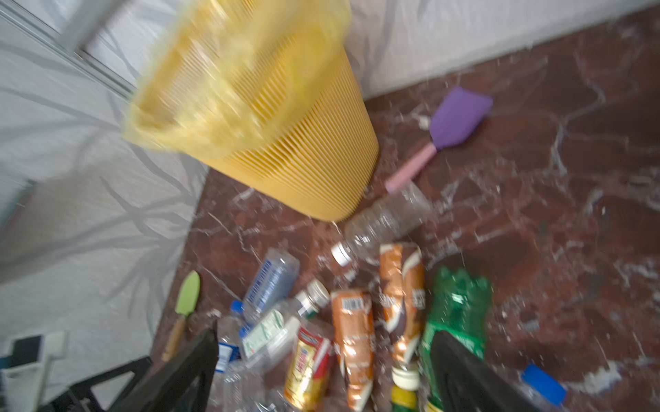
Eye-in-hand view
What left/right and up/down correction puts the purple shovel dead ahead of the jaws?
Lining up the fingers on the purple shovel means moving them 9.3 inches right and 2.1 inches up.
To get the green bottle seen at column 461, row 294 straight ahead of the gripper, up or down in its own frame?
In the gripper frame, the vertical direction toward the green bottle seen at column 461, row 294 is down.
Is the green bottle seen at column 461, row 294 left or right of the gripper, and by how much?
Compared with the fingertips, the green bottle seen at column 461, row 294 sits off to the side by 6.5 inches right.
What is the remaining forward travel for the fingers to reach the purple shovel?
The axial distance from the jaws to the purple shovel is 13.4 inches.
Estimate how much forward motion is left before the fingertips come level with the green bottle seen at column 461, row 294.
The fingertips would draw level with the green bottle seen at column 461, row 294 after a forward move of 5.3 inches.
